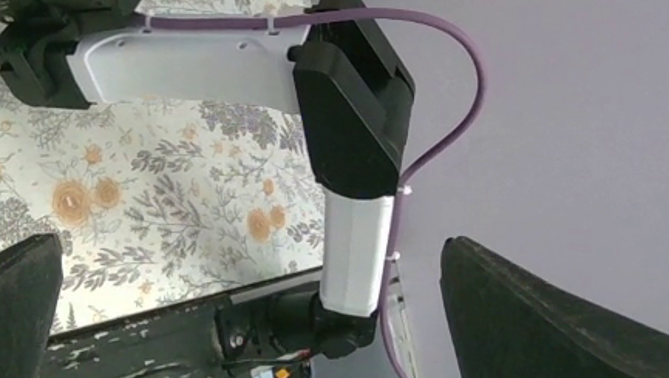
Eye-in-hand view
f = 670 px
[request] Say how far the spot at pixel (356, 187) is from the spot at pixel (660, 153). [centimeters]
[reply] 52.6 cm
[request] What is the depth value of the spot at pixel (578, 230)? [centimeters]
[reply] 90.2 cm
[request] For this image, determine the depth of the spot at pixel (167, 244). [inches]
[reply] 25.9 in
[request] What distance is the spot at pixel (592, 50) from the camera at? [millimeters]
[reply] 872 mm
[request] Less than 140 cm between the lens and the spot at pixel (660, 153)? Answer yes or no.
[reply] yes
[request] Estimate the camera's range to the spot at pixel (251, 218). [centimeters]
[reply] 77.7 cm
